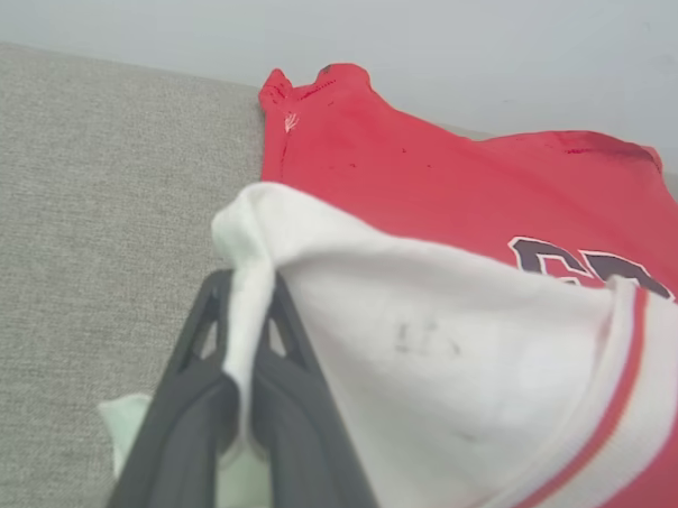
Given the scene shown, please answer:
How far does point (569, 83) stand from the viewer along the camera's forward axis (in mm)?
673

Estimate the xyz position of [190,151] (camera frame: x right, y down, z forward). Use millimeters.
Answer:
(-83, -57, 297)

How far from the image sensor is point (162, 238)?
0.23 metres

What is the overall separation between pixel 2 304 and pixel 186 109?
7.57 inches

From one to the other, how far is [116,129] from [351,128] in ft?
0.50

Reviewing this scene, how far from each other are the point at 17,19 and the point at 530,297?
1.840ft

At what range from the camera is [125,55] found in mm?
534

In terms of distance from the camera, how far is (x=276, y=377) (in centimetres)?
7.5

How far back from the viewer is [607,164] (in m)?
0.45

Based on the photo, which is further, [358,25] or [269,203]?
[358,25]

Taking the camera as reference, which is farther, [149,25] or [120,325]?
[149,25]

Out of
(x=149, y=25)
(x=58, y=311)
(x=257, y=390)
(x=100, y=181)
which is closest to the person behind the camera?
(x=257, y=390)

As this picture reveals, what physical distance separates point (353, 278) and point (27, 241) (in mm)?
164

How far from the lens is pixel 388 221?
0.30 m

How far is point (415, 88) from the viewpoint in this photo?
633 millimetres

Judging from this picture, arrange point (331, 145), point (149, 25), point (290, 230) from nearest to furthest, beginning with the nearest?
1. point (290, 230)
2. point (331, 145)
3. point (149, 25)

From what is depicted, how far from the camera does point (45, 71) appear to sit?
13.05 inches

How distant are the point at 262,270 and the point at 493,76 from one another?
0.62m

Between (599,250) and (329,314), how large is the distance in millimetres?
288

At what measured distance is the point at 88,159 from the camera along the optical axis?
26.3cm

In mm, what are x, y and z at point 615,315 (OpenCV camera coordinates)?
(59, 13, 127)

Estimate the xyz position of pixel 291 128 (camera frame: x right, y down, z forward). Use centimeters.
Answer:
(-3.1, -8.0, 34.9)

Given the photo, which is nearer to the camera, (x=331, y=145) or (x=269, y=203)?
(x=269, y=203)
